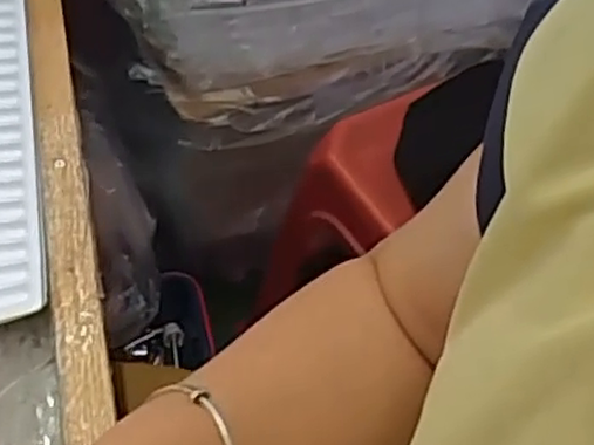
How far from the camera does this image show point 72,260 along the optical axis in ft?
1.622

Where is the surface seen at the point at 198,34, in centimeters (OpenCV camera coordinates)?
(-10.7, -20.3, 86.9)

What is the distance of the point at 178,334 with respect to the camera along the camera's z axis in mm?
1222

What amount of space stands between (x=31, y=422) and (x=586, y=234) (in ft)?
1.072

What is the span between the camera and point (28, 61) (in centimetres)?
59.7

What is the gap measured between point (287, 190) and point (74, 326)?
64.2 cm

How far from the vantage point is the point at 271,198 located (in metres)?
1.092

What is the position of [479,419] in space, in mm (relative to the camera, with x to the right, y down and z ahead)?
(59, 64, 275)

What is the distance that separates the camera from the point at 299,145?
3.325 ft

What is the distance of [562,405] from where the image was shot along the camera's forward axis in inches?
9.63

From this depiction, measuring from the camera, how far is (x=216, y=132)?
90.1cm

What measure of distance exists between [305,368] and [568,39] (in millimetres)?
166

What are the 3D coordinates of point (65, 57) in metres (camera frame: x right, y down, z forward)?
(-0.176, -0.125, 0.604)

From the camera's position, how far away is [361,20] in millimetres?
951

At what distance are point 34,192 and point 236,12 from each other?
423 millimetres

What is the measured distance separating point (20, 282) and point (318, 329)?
208 mm

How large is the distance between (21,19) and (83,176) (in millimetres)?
170

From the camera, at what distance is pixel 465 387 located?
0.941 ft
